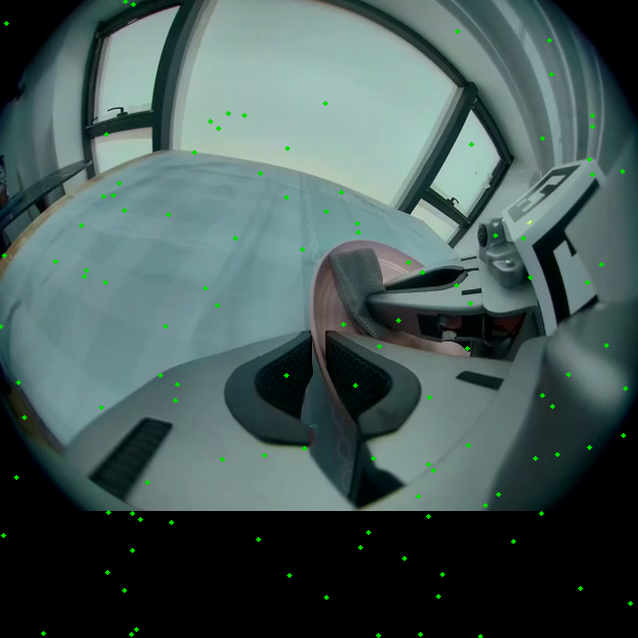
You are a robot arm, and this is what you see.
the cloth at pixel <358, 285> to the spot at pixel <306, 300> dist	6 centimetres
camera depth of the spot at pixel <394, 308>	11 centimetres
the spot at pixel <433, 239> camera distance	53 centimetres
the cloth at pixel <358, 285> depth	15 centimetres
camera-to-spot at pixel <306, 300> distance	15 centimetres
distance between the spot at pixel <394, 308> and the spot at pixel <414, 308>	2 centimetres
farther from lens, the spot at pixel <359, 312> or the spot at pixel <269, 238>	the spot at pixel <269, 238>
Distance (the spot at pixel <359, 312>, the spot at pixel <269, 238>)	14 centimetres
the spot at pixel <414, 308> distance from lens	10 centimetres
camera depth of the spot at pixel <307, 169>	82 centimetres
